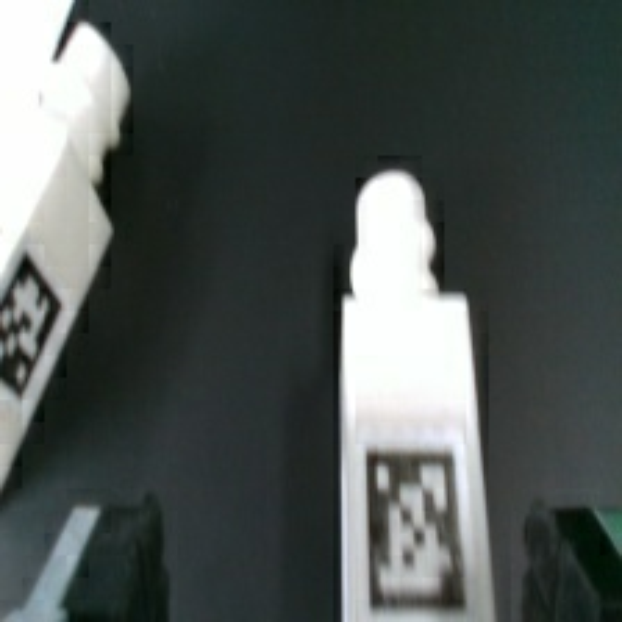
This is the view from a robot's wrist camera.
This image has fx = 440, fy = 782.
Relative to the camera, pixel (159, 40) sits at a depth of seventeen centimetres.
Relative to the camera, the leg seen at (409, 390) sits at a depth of ten centimetres.
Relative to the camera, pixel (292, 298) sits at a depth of fourteen centimetres.
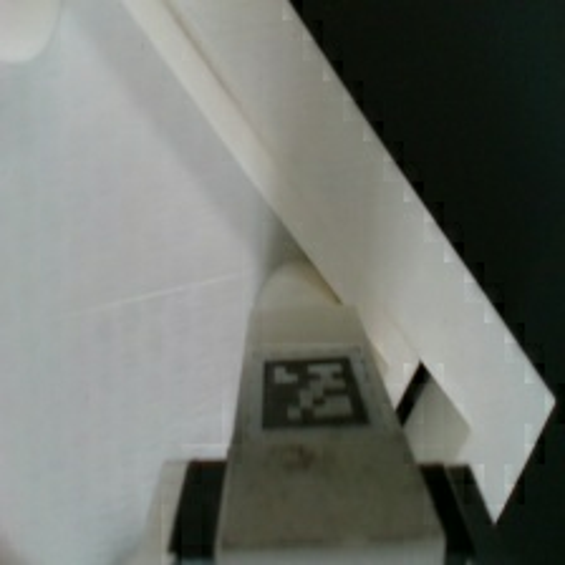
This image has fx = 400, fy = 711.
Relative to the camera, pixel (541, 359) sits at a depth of fifteen centimetres.
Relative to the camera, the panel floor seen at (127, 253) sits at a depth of fourteen centimetres.
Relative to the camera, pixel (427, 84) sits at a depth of fourteen centimetres.
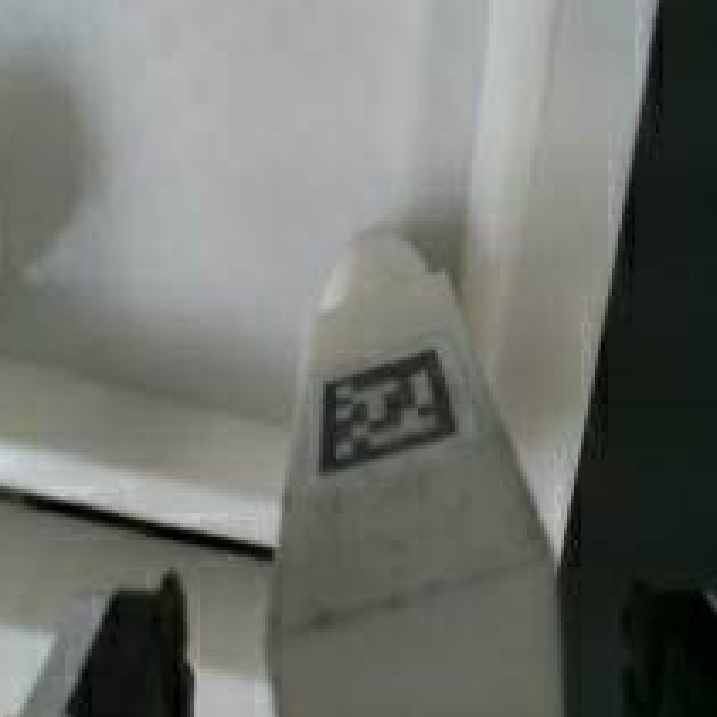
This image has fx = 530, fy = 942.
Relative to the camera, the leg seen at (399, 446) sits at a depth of eight centimetres.
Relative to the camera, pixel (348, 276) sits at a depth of fourteen centimetres.
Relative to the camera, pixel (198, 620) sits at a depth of fourteen centimetres.
